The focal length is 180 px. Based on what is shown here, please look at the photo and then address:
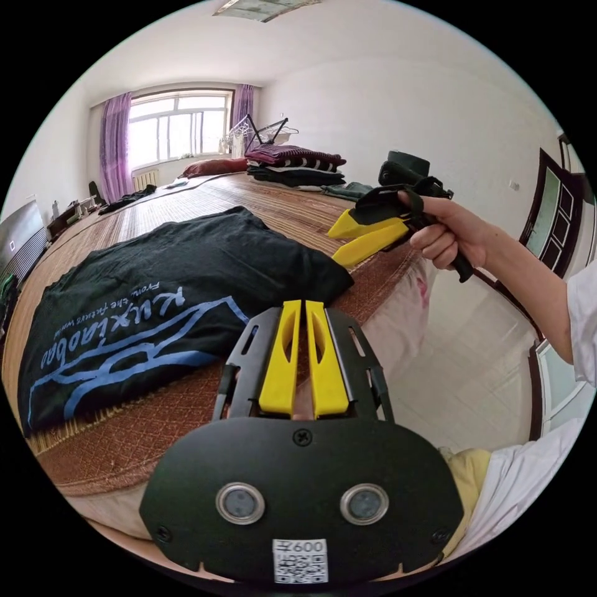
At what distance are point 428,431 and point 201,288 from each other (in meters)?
1.49

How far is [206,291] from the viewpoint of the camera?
0.24m

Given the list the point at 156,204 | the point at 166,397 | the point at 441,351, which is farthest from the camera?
the point at 441,351

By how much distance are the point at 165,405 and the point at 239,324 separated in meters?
0.13

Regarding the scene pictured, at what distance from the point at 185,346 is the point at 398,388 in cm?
131.3

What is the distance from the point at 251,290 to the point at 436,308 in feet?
6.71

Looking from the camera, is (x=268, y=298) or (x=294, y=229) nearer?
(x=268, y=298)

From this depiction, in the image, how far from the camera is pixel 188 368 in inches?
6.34

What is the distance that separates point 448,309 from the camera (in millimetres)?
1585

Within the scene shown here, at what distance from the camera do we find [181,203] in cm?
66.4

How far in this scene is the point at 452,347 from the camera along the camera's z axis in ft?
4.16

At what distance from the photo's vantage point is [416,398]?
99.0 cm

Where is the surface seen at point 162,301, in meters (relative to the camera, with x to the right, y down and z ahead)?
(-0.208, -0.003, 0.214)

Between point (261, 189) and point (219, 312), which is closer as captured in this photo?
point (219, 312)

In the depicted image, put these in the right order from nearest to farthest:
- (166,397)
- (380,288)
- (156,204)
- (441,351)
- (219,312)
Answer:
1. (166,397)
2. (219,312)
3. (380,288)
4. (156,204)
5. (441,351)

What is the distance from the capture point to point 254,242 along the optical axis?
0.35m

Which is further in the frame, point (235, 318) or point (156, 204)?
point (156, 204)

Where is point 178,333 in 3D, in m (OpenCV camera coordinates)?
(-0.153, 0.036, 0.184)

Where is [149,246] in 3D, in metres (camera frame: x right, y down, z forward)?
(-0.391, -0.146, 0.336)

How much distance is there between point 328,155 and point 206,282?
3.604ft

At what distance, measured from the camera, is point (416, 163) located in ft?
4.87

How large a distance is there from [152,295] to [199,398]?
0.19 meters

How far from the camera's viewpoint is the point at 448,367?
1149 millimetres
